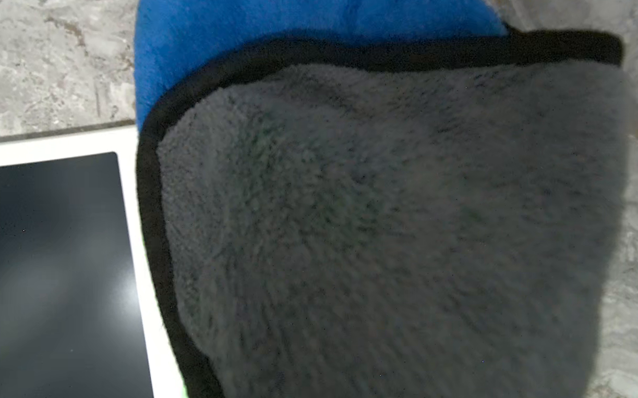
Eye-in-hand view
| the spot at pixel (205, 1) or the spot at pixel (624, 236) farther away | the spot at pixel (624, 236) |
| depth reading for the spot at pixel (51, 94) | 0.126 m |
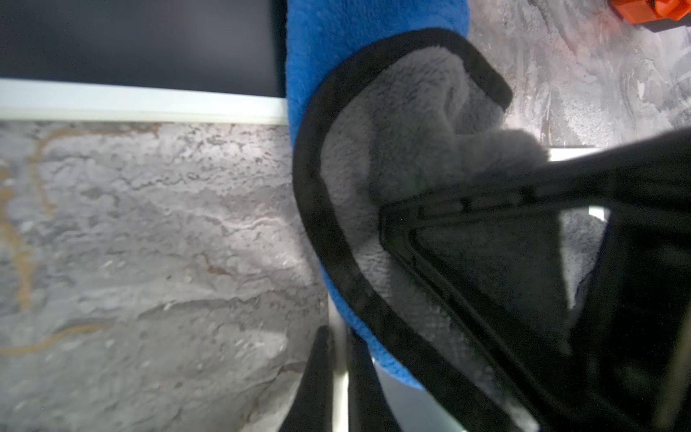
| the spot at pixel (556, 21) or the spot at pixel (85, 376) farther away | the spot at pixel (556, 21) |
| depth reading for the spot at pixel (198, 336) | 0.072 m |
